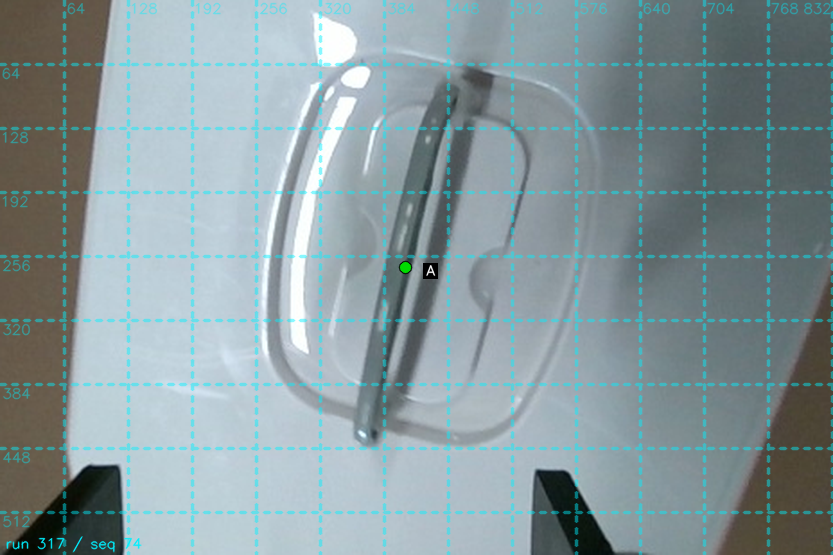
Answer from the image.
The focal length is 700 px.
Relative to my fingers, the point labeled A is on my right.
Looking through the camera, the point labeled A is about 221 millimeters away.
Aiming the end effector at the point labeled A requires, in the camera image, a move up.
